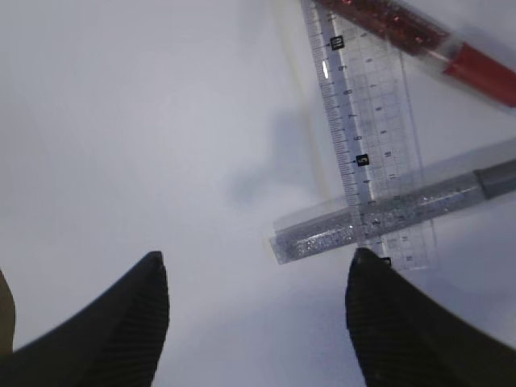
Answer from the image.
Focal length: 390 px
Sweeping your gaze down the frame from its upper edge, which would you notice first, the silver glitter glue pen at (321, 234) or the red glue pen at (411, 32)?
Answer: The red glue pen.
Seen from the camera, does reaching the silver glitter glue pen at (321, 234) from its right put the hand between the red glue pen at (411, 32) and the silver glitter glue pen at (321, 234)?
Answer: Yes.
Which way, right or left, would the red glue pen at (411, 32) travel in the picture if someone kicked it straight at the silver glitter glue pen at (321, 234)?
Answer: Left.
